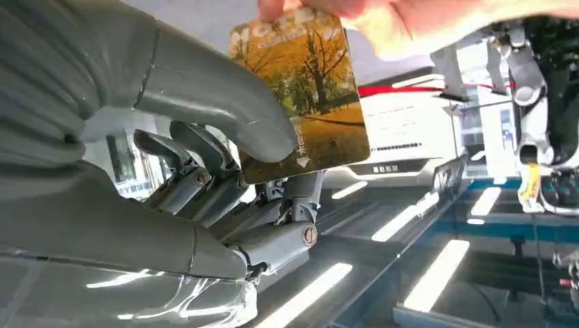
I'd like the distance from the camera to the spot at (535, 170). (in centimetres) About 148.8 cm
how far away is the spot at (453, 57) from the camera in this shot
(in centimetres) About 296.5 cm
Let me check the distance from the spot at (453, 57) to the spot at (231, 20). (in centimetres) About 220.6 cm
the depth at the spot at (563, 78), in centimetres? About 137.2 cm
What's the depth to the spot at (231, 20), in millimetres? About 2415 mm
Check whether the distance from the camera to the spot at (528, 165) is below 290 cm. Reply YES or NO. YES
